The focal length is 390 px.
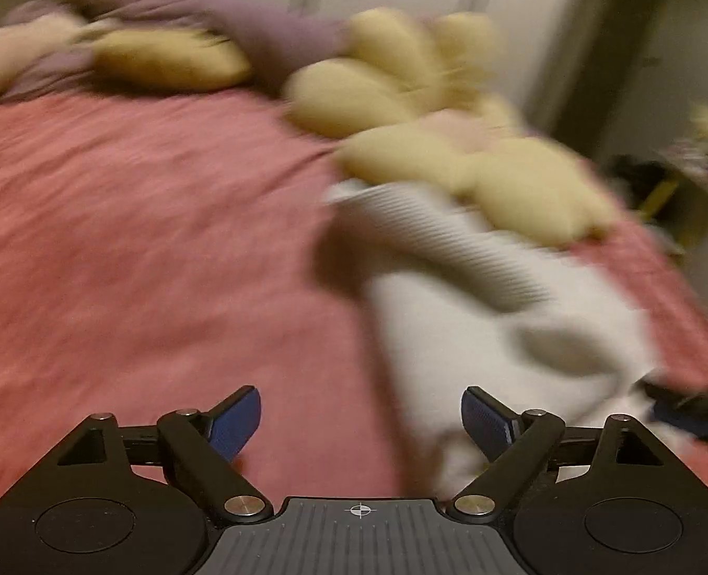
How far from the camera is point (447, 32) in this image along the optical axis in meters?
0.551

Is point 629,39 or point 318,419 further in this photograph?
point 629,39

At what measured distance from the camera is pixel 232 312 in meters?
0.251

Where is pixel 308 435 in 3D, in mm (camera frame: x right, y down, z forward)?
(-24, 77, 194)

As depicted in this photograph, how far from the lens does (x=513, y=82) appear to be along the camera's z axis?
1804 mm

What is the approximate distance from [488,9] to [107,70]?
1.865 metres

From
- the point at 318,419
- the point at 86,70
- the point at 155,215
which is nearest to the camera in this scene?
the point at 318,419

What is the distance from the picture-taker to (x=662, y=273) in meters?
0.493

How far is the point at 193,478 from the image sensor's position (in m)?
0.068

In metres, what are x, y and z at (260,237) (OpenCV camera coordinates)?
(-0.077, -0.042, 0.318)

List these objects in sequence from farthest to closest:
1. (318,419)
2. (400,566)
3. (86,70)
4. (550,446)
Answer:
1. (86,70)
2. (318,419)
3. (550,446)
4. (400,566)

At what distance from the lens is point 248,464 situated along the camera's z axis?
173 millimetres

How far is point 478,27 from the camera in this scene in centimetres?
54.9

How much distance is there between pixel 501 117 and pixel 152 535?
0.790 m

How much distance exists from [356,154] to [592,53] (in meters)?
3.930

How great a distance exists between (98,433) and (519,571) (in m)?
0.097

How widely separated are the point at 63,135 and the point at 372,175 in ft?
1.351

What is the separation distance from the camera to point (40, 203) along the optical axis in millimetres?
274

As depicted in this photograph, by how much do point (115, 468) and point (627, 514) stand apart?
0.099m

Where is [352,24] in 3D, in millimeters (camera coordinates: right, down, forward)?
(-3, -413, 512)

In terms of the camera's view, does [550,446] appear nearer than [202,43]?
Yes

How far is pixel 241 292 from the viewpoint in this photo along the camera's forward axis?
266mm

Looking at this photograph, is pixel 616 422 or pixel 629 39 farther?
pixel 629 39
